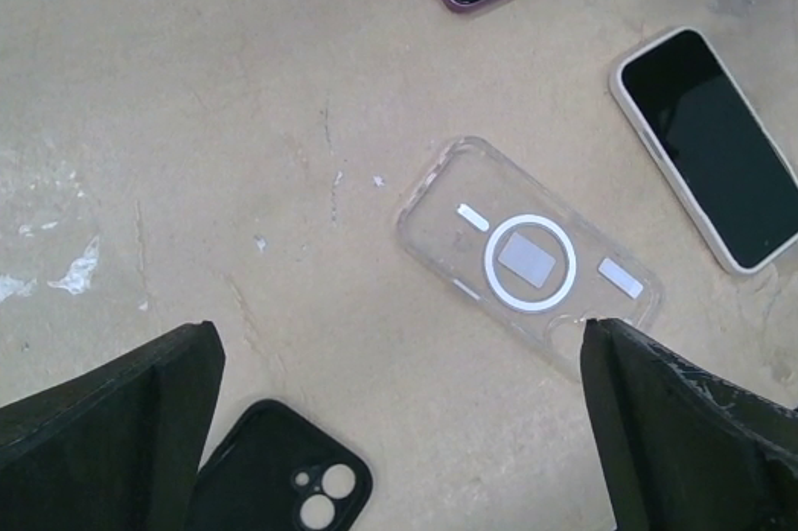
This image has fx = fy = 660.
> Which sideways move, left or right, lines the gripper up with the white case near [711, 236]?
right
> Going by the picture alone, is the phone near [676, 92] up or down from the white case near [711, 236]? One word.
up
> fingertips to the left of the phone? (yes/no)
yes
